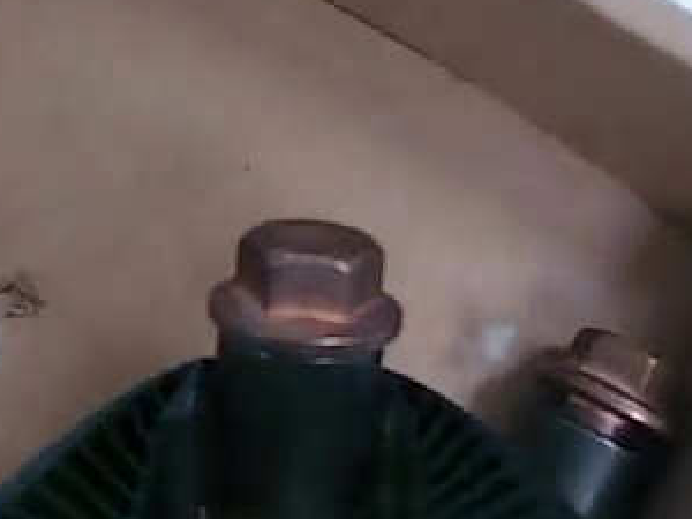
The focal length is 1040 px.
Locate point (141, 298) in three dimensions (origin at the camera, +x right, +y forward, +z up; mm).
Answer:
(-33, 165, -6)

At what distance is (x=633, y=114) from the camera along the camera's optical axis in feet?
0.480

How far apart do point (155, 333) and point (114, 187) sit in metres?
0.025

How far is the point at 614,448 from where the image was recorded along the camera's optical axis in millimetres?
146

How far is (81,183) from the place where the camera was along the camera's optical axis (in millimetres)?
167

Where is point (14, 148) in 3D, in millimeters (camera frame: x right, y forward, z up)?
(-54, 167, 18)

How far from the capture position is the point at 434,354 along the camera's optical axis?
0.164 m

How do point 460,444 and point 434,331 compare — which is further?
point 434,331

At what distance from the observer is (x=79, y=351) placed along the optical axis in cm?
16.4

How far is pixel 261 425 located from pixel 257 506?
0.010 meters

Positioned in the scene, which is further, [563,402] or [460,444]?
[563,402]

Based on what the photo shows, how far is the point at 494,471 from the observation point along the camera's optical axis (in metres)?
0.106

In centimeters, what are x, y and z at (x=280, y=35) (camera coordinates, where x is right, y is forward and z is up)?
(-1.1, 17.0, 3.7)

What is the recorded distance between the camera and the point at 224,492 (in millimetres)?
119

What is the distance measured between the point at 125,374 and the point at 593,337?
0.236 ft

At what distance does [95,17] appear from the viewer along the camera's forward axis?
0.170m

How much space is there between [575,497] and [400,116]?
6.4 centimetres

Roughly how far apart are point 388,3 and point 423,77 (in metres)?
0.016

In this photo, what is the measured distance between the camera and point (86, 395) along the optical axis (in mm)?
163

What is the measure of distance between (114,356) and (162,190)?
2.8 centimetres

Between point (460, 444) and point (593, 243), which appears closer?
point (460, 444)
